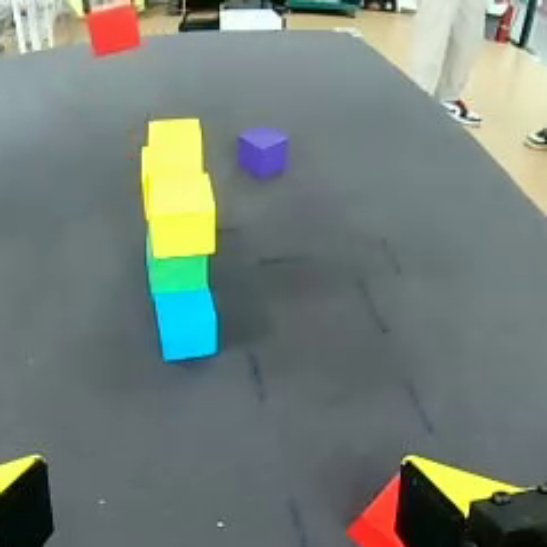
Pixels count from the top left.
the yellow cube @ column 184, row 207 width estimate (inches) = 1.2
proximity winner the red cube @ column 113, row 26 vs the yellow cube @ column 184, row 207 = yellow cube
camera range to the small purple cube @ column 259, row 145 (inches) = 14.8
